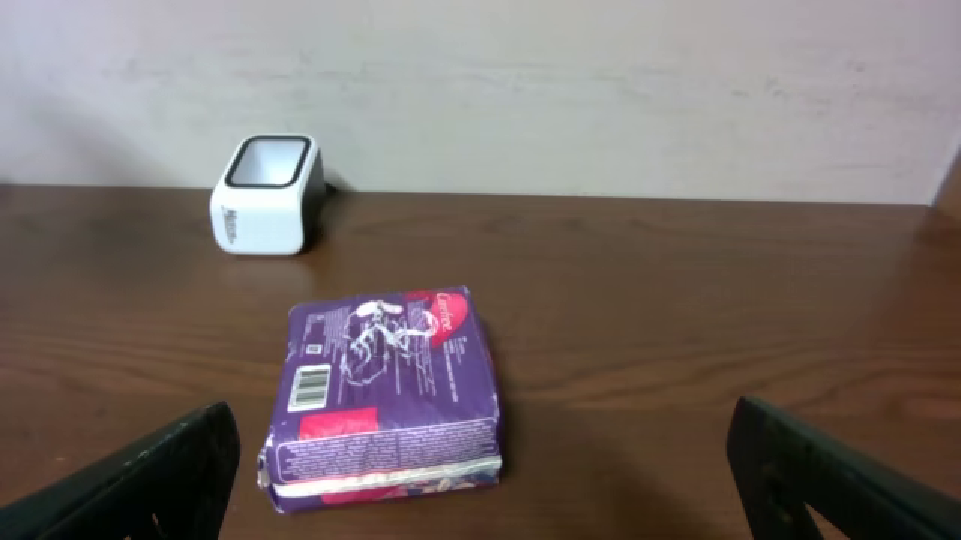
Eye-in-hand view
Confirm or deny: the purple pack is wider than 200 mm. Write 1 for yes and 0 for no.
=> 0
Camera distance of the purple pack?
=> 225 mm.
